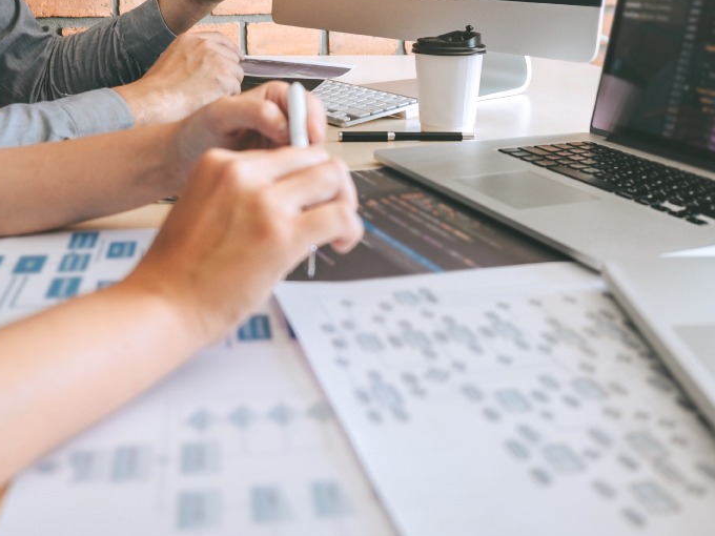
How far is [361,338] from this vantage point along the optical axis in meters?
0.43

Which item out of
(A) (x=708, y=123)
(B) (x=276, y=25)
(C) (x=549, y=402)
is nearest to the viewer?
(C) (x=549, y=402)

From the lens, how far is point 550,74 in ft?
4.63

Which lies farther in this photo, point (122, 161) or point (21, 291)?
point (122, 161)

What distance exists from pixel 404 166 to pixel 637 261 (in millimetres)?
292

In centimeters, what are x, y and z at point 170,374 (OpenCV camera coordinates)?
(-9, 5, 41)

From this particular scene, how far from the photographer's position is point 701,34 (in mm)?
734

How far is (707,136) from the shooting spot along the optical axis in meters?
0.72

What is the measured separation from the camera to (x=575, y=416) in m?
0.36

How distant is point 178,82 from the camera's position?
916mm

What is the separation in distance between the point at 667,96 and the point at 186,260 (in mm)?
548

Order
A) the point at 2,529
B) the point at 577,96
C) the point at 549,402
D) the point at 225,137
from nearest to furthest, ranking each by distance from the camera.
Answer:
1. the point at 2,529
2. the point at 549,402
3. the point at 225,137
4. the point at 577,96

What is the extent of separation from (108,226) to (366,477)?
380 millimetres

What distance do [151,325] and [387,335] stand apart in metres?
0.12

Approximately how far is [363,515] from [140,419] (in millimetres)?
123

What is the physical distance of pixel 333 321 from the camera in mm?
451

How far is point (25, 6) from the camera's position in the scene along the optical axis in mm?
1318

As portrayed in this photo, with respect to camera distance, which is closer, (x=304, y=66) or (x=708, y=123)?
(x=708, y=123)

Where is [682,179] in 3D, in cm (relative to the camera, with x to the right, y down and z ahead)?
(29, -8, 70)

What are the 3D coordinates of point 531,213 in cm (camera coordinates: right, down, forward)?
(13, -4, 60)

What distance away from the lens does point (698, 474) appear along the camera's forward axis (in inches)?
12.9

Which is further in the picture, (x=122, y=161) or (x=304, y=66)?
(x=304, y=66)

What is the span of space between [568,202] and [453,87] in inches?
12.6
